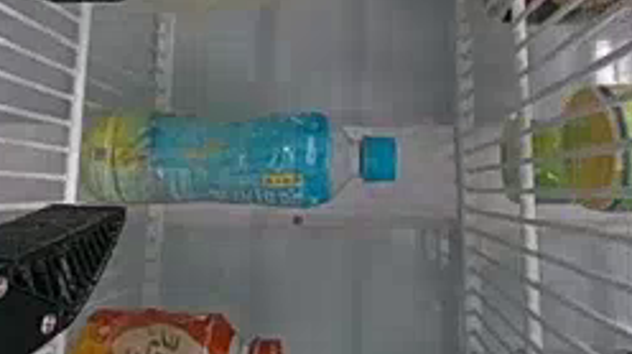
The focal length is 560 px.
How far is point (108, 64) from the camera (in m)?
0.450
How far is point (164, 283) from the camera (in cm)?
50.9
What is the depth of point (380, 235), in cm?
50.6
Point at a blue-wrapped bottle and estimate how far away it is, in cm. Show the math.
Location: (279, 159)
Edge pixels: (82, 160), (396, 160)
Apparent span = 396 - 82 = 314 px
Actual span: about 20.2 cm
Distance = focal length * actual span / apparent span = 560 * 20.2 / 314 = 36.0 cm
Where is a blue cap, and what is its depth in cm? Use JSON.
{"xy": [378, 146], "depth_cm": 35.6}
